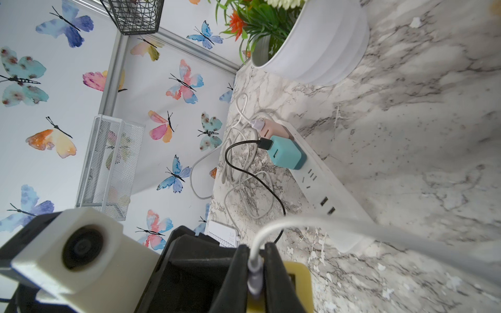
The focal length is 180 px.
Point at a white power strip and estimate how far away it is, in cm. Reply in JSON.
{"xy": [331, 199], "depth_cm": 20.2}
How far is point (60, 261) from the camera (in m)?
0.080
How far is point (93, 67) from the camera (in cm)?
56.4
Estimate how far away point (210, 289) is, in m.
0.131
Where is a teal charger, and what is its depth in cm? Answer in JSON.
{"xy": [287, 157], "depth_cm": 23.4}
